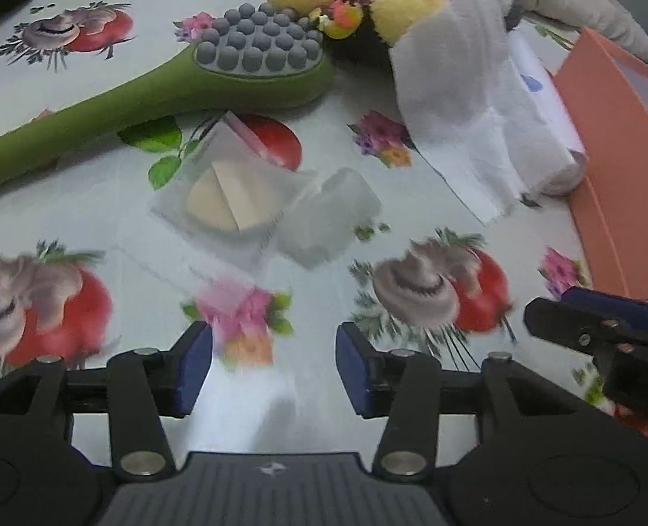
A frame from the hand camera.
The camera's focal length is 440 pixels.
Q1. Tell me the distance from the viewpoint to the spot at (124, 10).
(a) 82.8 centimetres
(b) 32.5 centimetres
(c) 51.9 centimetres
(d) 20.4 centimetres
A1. b

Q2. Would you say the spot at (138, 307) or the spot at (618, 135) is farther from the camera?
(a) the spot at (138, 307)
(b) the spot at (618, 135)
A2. b

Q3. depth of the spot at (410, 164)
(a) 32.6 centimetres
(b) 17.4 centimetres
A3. a

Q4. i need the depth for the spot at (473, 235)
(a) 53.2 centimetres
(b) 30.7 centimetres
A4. b

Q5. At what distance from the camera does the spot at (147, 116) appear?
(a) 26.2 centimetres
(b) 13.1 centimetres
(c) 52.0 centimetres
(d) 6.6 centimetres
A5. a

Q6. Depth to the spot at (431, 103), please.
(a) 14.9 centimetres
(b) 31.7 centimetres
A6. b

